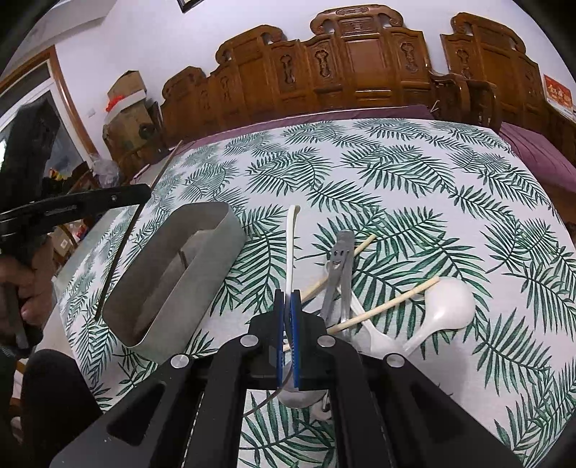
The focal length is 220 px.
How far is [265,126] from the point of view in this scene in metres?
1.14

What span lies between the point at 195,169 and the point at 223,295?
48.3 centimetres

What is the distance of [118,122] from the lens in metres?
1.33

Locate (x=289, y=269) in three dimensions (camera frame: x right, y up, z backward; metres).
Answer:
(0.002, -0.016, -0.133)

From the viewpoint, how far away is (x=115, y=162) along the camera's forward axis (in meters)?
1.47

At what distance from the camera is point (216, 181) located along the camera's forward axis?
1.546 ft

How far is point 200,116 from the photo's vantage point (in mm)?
1442

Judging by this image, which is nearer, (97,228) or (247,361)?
(247,361)

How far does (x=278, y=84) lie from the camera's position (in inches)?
43.09

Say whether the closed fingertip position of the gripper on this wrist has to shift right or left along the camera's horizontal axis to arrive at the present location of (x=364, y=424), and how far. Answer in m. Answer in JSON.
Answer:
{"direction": "right", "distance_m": 0.019}

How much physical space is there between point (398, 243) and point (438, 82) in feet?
3.07

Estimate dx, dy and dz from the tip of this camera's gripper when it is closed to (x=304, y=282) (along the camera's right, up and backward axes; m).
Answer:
(0.016, -0.004, -0.091)

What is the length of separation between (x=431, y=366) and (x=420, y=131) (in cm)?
48.4

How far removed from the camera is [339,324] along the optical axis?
167mm

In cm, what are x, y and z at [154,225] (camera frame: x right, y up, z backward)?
(-29.3, 3.8, -42.7)

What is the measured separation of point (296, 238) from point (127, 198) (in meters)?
0.19

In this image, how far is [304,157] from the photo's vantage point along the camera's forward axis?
423 millimetres

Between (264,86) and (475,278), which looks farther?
(264,86)

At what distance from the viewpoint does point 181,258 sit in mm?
304

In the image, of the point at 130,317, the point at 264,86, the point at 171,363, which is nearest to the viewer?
the point at 171,363

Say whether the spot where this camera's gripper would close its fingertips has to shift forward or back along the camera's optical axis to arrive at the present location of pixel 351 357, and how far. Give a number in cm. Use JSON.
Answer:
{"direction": "back", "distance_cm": 6.0}

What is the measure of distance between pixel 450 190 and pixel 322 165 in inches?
8.97

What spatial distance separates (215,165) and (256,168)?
18.1 centimetres

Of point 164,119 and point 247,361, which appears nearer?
point 247,361

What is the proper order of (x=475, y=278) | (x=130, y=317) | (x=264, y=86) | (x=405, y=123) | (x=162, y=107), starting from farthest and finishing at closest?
1. (x=162, y=107)
2. (x=264, y=86)
3. (x=405, y=123)
4. (x=130, y=317)
5. (x=475, y=278)

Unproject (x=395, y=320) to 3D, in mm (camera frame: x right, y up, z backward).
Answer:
(92, -66, -165)

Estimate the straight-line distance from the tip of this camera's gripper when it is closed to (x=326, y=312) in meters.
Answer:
0.07
